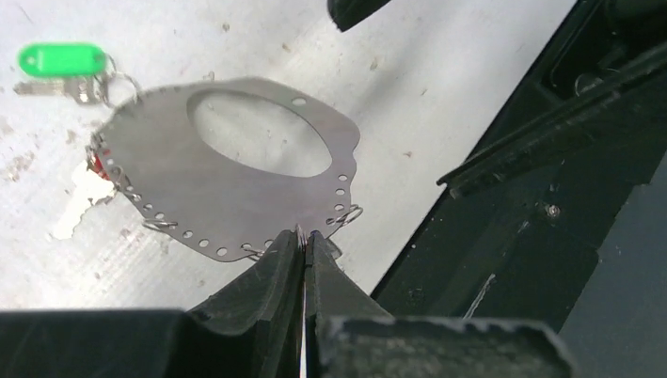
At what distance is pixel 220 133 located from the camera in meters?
0.259

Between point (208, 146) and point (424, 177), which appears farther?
point (424, 177)

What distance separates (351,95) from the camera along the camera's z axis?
296 millimetres

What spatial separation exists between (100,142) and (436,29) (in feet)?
0.834

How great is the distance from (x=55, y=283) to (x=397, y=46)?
28.1 centimetres

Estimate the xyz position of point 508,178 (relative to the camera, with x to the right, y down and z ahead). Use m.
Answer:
(0.048, -0.003, 0.114)

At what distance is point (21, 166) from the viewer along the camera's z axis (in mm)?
238

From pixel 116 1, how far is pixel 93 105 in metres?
0.073

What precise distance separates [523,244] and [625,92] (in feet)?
0.800

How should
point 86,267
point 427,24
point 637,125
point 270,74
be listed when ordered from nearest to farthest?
point 637,125, point 86,267, point 270,74, point 427,24

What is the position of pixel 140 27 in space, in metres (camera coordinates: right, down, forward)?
(-0.128, -0.107, 0.265)

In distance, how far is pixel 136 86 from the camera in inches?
10.24

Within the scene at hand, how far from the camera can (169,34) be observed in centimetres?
26.9

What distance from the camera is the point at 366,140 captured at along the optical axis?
0.965ft

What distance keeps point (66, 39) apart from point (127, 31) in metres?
0.037

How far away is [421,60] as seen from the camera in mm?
313

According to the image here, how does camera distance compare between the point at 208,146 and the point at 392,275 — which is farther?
the point at 392,275

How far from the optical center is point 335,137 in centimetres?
28.2

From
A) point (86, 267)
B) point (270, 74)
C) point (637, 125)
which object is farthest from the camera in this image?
point (270, 74)

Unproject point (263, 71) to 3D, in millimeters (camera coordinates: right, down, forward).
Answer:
(-49, -81, 282)

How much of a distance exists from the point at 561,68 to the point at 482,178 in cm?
27.7

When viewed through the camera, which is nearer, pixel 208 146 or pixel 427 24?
pixel 208 146

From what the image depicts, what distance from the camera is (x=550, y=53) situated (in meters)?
0.345
